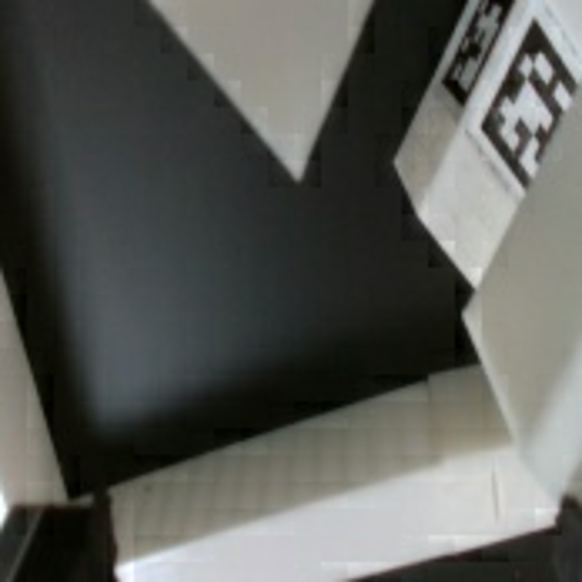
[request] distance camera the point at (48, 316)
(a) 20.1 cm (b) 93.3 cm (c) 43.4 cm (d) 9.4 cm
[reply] a
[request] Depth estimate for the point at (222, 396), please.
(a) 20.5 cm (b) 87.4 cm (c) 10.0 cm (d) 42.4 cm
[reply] a
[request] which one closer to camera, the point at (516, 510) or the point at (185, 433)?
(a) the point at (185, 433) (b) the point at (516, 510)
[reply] b
